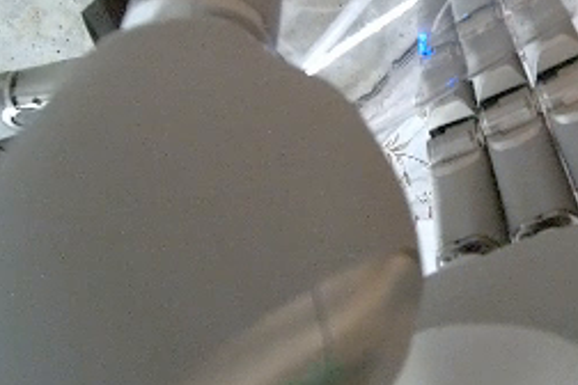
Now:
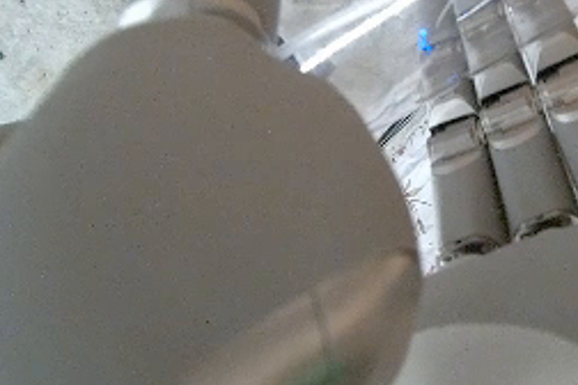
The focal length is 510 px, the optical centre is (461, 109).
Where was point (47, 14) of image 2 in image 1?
out of view
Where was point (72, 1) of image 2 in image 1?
out of view
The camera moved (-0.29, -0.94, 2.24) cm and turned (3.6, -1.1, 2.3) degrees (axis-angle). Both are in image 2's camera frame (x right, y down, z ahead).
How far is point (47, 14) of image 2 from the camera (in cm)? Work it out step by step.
Same point in image 1: out of view, so can't triangulate
Estimated depth: about 66.0 cm
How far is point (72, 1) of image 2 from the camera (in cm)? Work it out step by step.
Same point in image 1: out of view, so can't triangulate
Estimated depth: about 66.0 cm
